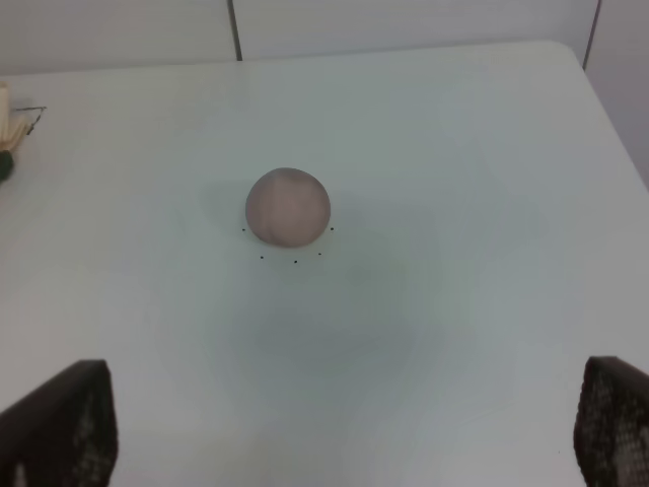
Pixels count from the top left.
The spot at pixel (349, 96) vs the spot at pixel (513, 417), which is nearer the lens?
Answer: spot at pixel (513, 417)
What distance is the spot at pixel (1, 346) from the camera at? Use centimetres. Just the number.
Answer: 45.1
Does the spot at pixel (385, 108) fall at a range of less than 48 cm from the camera?
Answer: no
